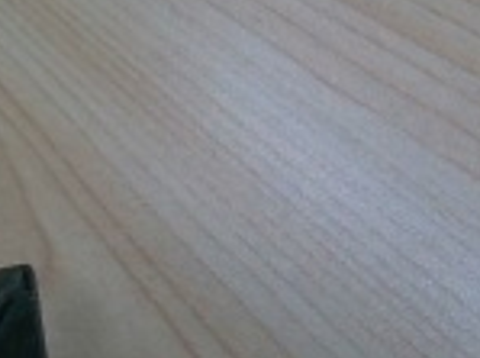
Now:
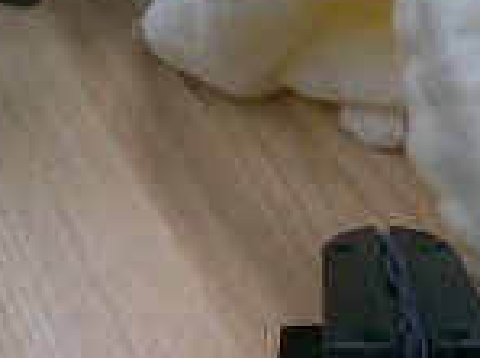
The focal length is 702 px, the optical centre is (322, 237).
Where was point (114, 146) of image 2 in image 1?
out of view
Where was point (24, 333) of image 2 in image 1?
out of view
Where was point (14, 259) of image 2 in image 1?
out of view
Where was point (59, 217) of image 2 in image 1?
out of view
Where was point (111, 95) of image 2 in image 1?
out of view
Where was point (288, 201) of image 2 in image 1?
out of view
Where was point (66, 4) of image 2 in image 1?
out of view
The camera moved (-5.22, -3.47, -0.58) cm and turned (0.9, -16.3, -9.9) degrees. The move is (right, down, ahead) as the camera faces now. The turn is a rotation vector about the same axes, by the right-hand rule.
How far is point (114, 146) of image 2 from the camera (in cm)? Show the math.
Match in image 1: out of view, so can't triangulate
Depth by eye ≈ 16.8 cm
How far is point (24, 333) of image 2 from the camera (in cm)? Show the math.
Match in image 1: out of view, so can't triangulate
Depth by eye ≈ 14.7 cm
